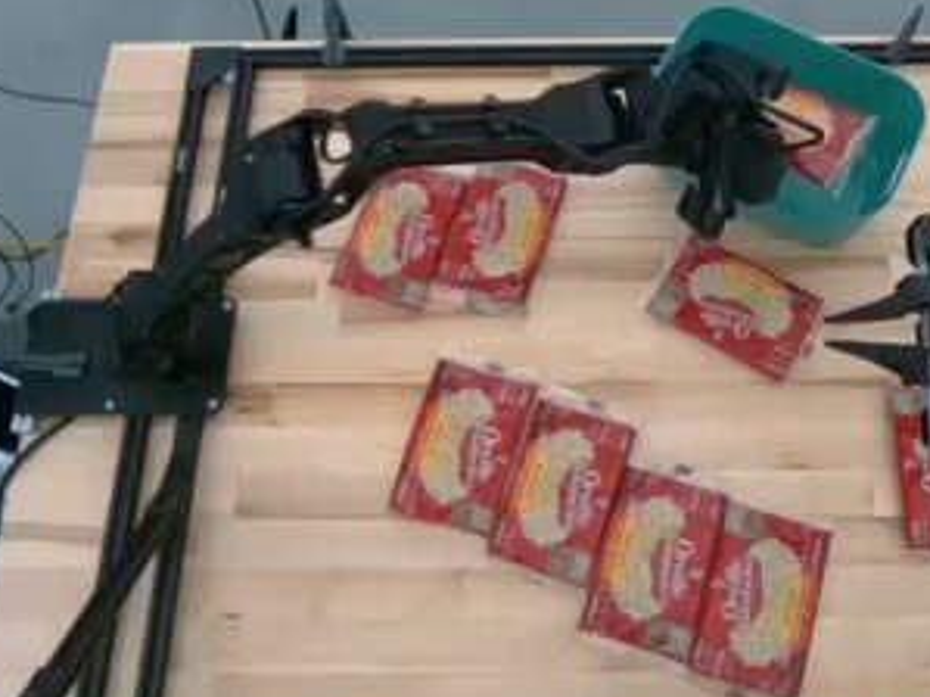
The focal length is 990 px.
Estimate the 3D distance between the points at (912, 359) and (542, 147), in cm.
33.6
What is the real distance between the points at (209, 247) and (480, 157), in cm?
24.3
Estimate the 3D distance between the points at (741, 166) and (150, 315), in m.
0.546
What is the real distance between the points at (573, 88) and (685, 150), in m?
0.122
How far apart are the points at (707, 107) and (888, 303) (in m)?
0.214
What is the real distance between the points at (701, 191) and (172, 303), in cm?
49.5
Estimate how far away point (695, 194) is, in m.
0.967
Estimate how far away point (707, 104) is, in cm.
81.9
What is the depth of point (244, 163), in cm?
78.6
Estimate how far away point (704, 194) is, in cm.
96.1
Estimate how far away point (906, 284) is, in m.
0.778
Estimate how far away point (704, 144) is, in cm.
89.3
